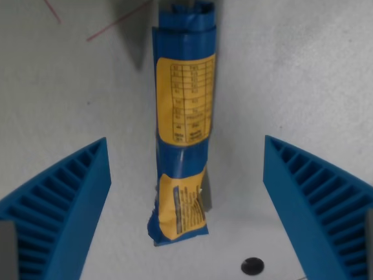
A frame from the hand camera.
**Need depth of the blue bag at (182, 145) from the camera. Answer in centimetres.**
22.2 cm

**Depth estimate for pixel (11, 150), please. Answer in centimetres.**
26.0 cm

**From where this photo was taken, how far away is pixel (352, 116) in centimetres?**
25.4 cm

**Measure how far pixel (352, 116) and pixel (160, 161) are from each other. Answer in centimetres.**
12.8 cm

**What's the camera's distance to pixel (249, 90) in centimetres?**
24.5 cm

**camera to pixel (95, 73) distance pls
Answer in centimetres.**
23.8 cm

